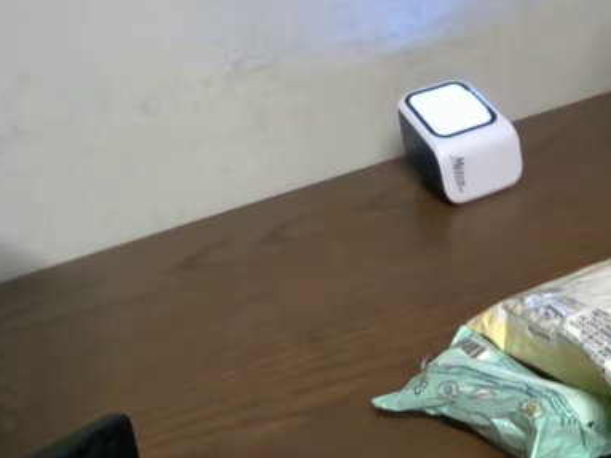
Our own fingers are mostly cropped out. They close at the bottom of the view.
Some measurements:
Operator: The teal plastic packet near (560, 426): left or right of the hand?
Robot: The answer is right.
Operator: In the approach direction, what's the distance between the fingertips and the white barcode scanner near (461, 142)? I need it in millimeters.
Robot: About 405 mm.
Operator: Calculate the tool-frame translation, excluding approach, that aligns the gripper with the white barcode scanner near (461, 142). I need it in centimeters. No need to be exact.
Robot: Move the gripper 8 cm right and 4 cm down.
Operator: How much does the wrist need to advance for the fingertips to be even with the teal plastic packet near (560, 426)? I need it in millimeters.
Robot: Around 113 mm to go.
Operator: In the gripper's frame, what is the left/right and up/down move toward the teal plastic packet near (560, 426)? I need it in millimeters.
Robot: The alignment correction needed for the teal plastic packet near (560, 426) in the gripper's own frame is 86 mm right and 104 mm down.
